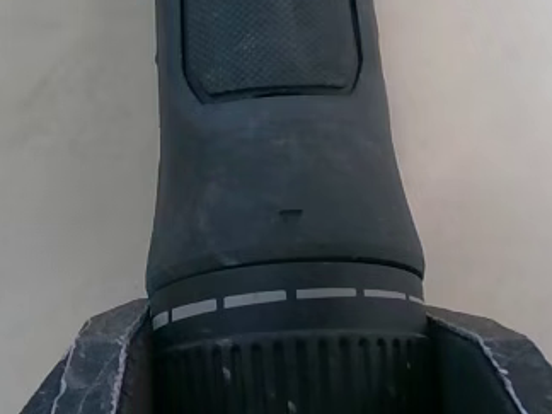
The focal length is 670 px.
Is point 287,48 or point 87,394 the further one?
point 287,48

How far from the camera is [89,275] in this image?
4.26 inches

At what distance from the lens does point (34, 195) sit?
112mm

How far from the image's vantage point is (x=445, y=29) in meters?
0.14

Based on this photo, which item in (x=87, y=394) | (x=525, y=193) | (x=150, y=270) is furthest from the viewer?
(x=525, y=193)

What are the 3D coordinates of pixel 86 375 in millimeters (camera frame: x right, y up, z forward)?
(-20, -18, 70)

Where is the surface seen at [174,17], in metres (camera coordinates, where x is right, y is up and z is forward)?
(-0.015, 0.027, 0.097)

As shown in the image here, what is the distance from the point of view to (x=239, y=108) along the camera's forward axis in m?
0.09

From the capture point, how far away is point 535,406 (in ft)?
0.22

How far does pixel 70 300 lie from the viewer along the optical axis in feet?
0.35

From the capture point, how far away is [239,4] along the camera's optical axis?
0.308 ft

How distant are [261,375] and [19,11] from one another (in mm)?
87

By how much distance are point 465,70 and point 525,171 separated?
0.075ft

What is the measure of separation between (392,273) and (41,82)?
74mm

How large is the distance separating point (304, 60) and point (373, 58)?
12 millimetres

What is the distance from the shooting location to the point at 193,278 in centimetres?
8.2

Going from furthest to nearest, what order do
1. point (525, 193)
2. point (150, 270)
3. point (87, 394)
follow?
point (525, 193) > point (150, 270) > point (87, 394)

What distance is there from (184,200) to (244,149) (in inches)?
0.40

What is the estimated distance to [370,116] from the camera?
0.09 m

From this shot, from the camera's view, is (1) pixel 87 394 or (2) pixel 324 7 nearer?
(1) pixel 87 394

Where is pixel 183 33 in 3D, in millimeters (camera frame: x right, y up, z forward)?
(-13, 24, 96)

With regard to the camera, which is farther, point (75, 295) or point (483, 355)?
point (75, 295)
